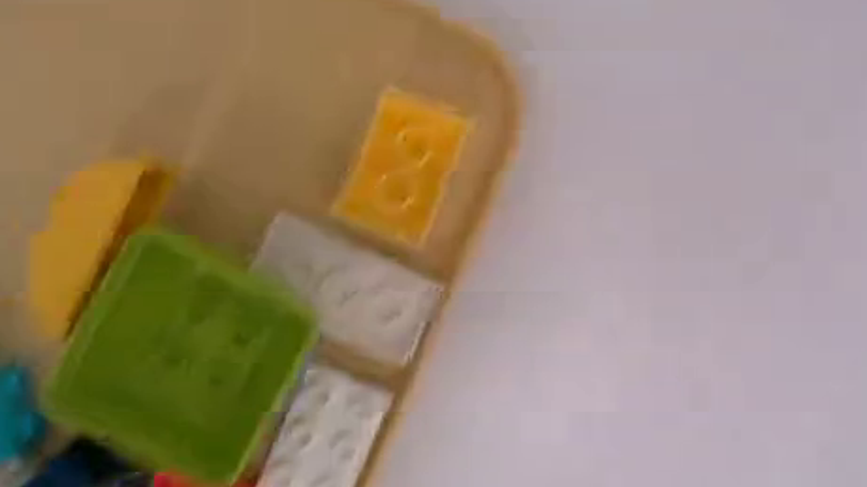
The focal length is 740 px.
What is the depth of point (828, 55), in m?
0.293
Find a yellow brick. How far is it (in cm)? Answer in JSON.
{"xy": [401, 166], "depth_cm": 25.5}
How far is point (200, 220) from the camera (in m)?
0.270
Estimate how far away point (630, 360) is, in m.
0.288
